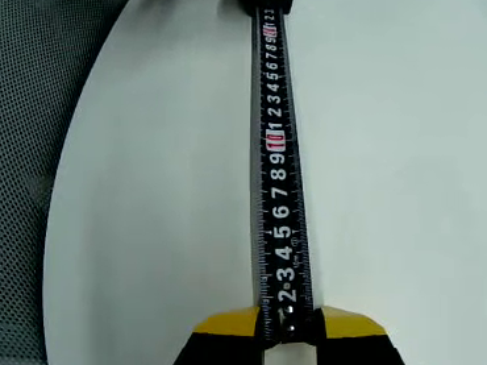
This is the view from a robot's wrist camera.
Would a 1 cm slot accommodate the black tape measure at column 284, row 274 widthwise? no
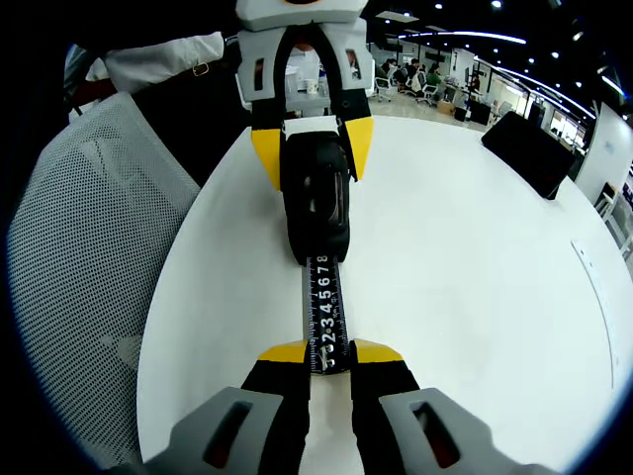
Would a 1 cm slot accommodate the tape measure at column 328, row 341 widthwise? no
